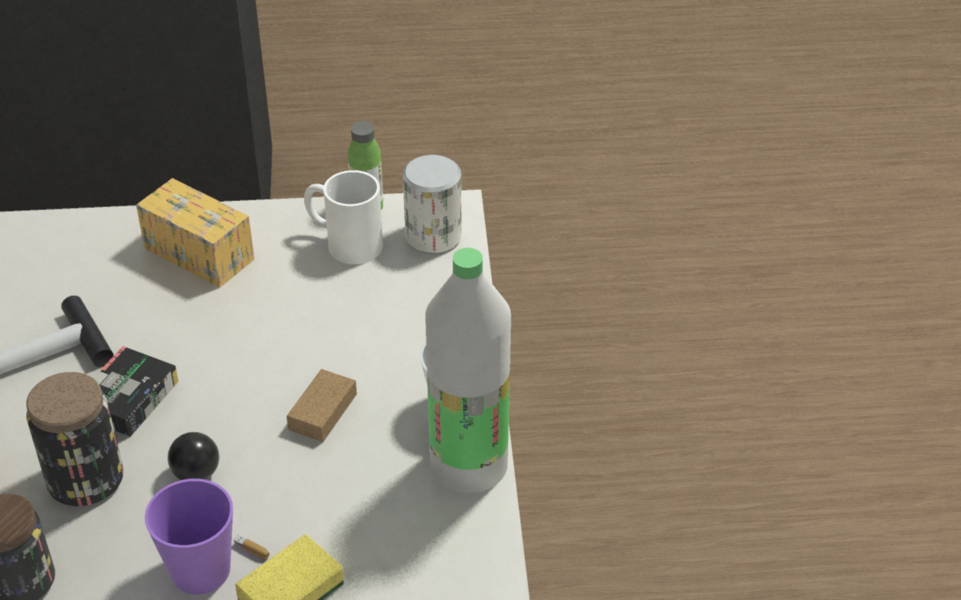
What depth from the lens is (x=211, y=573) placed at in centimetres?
159.6

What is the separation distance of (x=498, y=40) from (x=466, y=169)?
21.25 inches

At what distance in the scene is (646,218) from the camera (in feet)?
11.445

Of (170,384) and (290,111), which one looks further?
(290,111)

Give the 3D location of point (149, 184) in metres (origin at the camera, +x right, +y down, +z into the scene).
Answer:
(-0.687, -0.239, 3.223)

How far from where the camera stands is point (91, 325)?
6.156 ft

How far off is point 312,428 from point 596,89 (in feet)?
7.348

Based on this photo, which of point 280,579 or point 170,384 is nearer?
point 280,579

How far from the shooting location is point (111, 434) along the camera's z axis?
5.497 feet

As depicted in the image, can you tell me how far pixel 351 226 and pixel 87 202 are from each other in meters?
1.454

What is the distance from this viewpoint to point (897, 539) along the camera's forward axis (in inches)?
111.45

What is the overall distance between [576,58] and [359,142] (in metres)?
2.037

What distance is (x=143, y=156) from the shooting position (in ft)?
10.405

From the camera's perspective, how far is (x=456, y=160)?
364.2 centimetres

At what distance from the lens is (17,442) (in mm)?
1774

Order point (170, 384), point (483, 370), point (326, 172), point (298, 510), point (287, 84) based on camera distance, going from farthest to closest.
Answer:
point (287, 84)
point (326, 172)
point (170, 384)
point (298, 510)
point (483, 370)

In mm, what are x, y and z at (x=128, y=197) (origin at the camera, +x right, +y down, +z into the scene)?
(-735, -214, 3242)
